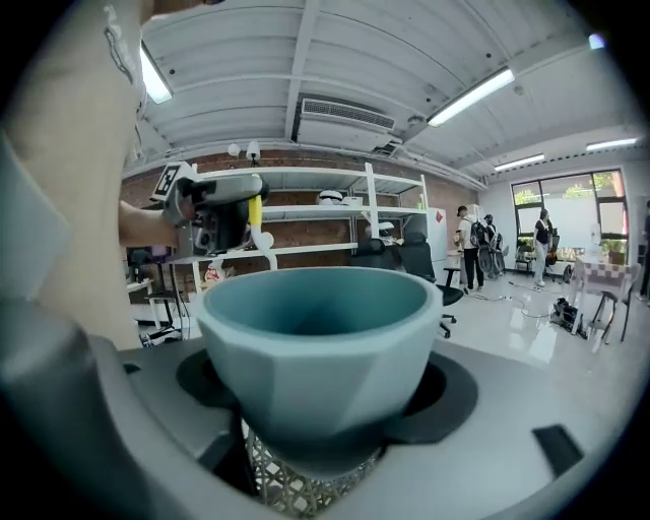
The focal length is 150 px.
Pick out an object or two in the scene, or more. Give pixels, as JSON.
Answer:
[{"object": "cup", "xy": [315, 341]}]

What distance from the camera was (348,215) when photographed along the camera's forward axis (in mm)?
2172

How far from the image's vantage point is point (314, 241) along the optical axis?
2267 millimetres

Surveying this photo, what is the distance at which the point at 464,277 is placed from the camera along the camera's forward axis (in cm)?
267.0

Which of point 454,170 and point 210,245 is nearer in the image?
point 210,245

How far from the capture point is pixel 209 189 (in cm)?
16.8

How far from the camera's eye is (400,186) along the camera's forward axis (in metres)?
2.118

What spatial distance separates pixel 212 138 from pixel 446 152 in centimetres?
463.8

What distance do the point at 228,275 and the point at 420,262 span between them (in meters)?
2.287

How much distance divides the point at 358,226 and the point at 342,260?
0.587 meters

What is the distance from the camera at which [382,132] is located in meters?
1.828

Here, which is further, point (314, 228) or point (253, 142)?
point (314, 228)

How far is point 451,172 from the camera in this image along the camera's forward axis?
2673 millimetres

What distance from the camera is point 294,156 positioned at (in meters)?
2.116

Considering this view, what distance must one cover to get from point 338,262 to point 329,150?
1769 millimetres

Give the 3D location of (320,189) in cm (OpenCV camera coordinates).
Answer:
(-3.3, -100.9, 218.2)

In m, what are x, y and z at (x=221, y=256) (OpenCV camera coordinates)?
(-1.004, -0.004, 1.372)

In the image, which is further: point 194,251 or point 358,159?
point 358,159
